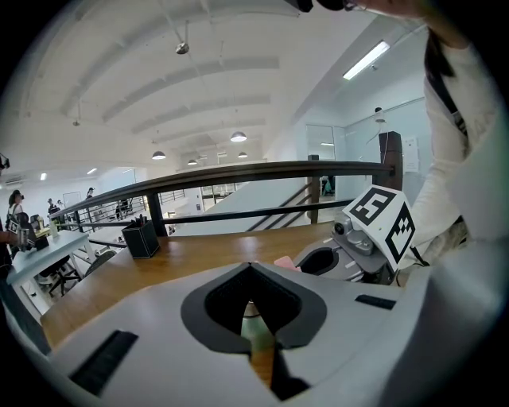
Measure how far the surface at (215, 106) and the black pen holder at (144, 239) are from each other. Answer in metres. 4.89 m
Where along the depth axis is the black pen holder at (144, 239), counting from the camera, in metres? 0.33 m
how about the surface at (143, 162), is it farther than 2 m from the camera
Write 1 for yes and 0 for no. 1
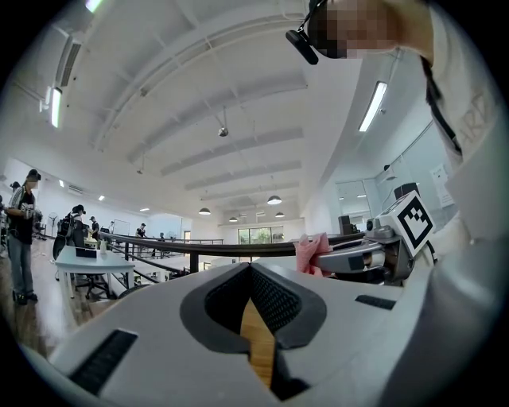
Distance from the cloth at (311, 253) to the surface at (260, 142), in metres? 3.95 m
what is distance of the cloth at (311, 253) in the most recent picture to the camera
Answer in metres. 0.17 m
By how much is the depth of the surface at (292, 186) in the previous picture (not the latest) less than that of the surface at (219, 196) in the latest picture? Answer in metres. 3.84 m
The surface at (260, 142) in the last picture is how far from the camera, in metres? 3.55 m
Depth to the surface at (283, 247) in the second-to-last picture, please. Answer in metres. 0.39 m
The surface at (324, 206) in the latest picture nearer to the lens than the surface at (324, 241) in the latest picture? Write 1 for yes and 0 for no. 0
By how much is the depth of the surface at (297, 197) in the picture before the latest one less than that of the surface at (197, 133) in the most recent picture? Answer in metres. 0.40 m
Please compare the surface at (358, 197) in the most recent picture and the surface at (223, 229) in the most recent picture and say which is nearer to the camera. the surface at (358, 197) in the most recent picture
